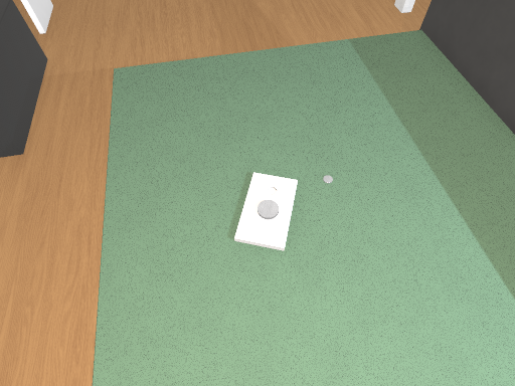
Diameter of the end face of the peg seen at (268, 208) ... 5 cm
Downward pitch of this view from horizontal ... 56°
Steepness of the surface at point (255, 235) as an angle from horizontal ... 0°
